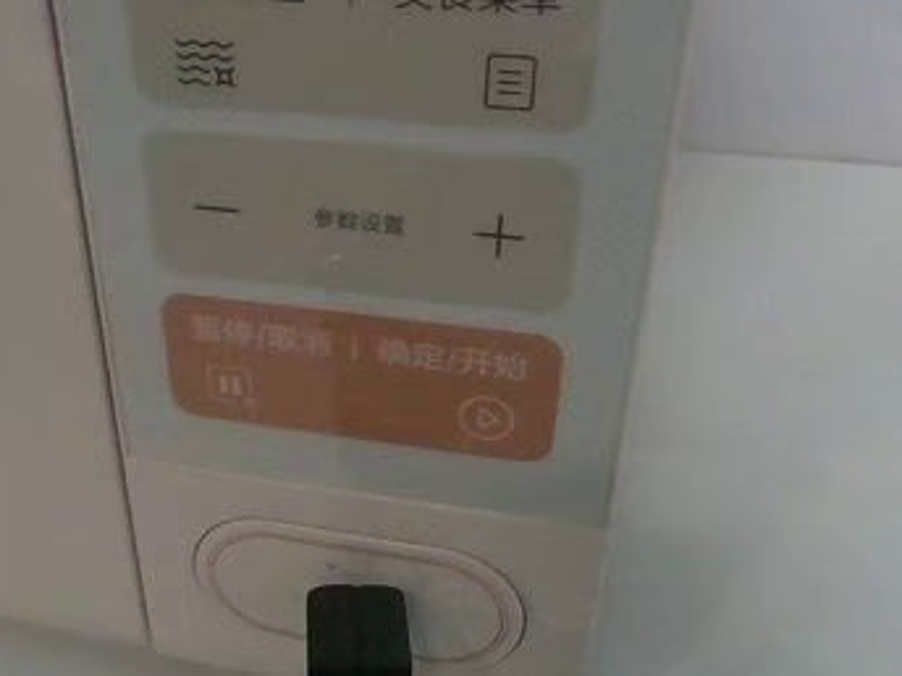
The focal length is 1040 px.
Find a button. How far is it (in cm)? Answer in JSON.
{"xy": [336, 218], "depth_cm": 14.1}
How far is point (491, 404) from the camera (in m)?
0.151
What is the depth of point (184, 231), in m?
0.148
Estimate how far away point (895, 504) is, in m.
0.253
